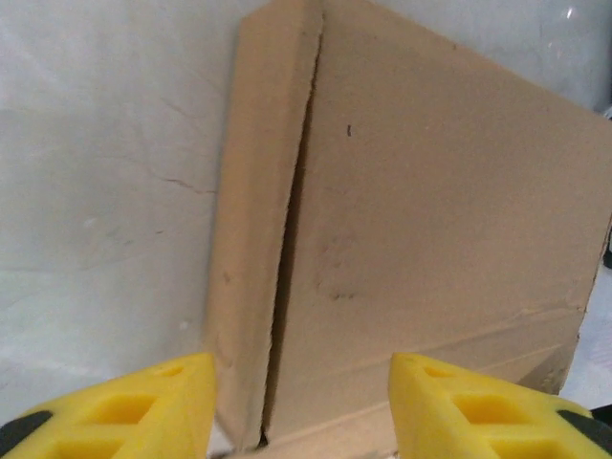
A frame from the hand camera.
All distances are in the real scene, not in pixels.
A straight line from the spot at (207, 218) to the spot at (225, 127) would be 39 mm long.
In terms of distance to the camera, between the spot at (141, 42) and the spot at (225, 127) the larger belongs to the spot at (225, 127).
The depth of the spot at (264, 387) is 136 mm.
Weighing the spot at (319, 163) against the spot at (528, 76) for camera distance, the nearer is the spot at (319, 163).
